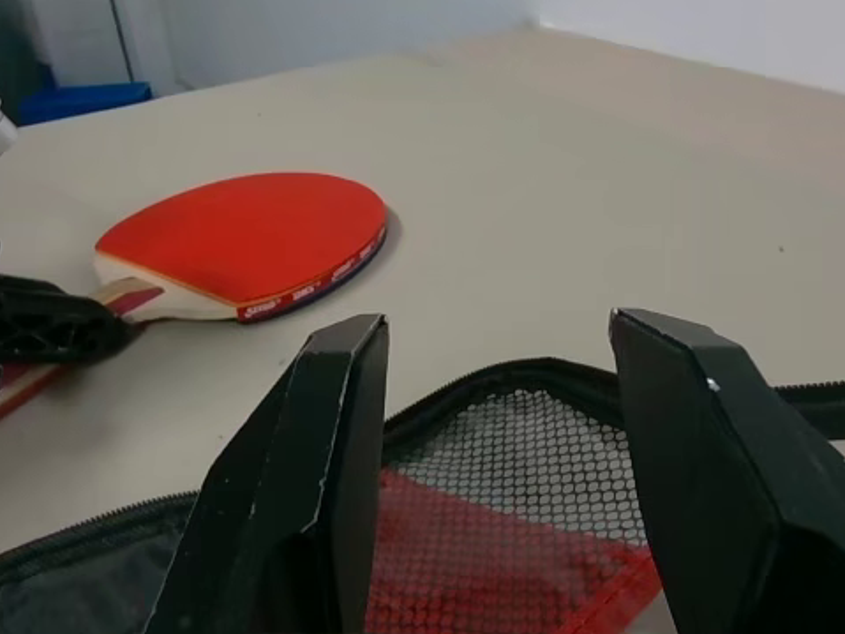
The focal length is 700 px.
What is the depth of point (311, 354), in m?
0.077
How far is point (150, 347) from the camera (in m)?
0.312
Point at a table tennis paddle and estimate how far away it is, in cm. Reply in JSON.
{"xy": [166, 256], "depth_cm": 35.5}
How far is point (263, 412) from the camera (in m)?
0.070
